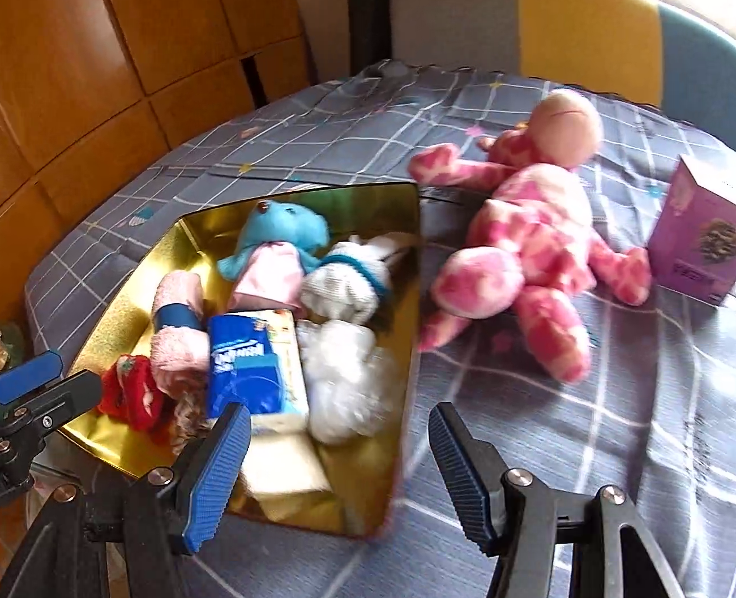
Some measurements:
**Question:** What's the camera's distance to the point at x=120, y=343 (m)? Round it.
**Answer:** 0.27 meters

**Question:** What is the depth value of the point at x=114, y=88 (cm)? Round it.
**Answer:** 61 centimeters

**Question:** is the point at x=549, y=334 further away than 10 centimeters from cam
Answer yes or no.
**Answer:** yes

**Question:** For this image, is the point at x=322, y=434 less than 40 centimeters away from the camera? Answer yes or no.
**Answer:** yes

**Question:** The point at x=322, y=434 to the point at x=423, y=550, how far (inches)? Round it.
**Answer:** 3 inches

